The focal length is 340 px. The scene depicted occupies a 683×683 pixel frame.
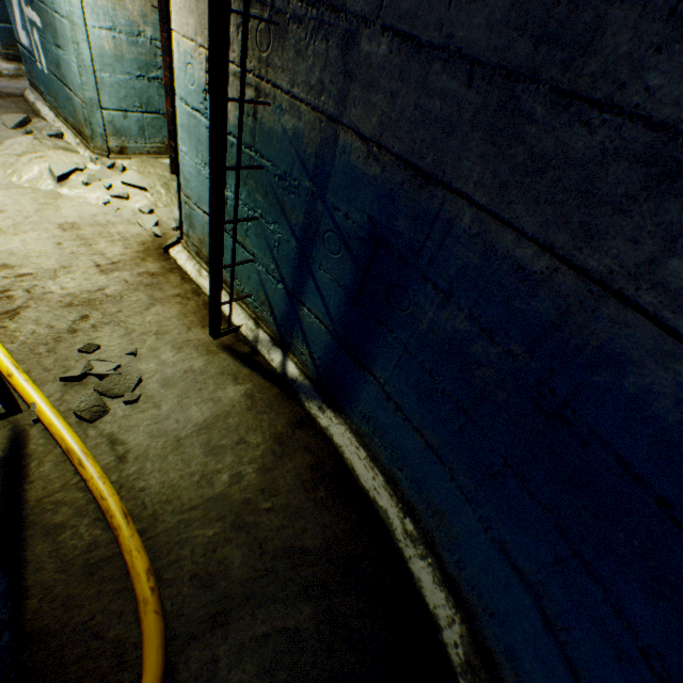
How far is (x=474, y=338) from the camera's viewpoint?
128cm

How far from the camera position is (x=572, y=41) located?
0.85m

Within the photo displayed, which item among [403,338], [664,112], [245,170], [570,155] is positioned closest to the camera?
[664,112]

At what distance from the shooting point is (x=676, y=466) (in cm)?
84

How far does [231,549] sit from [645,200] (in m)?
2.00

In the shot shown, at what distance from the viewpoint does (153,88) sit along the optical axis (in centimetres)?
367

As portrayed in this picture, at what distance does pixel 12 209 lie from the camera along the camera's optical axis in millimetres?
2977

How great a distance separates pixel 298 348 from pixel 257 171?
1.10 metres

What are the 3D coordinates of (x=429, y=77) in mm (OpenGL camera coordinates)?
(293, 880, -1138)

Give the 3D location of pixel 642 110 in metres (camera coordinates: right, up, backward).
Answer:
(0.69, 0.53, -0.78)

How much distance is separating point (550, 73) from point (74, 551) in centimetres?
242

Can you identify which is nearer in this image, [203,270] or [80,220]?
[203,270]

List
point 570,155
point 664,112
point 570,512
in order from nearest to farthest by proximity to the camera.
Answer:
point 664,112 < point 570,155 < point 570,512

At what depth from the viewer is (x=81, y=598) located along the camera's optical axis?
1383 mm

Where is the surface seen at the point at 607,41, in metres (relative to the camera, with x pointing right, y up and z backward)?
(0.62, 0.70, -0.80)

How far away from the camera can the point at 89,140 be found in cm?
377

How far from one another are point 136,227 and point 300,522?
305cm

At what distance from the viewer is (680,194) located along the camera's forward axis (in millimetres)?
765

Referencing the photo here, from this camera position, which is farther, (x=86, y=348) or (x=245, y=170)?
(x=86, y=348)

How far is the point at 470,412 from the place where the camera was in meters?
1.37

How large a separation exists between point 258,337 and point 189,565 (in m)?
1.44

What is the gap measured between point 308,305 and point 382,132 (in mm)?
1008

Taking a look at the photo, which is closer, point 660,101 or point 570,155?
point 660,101
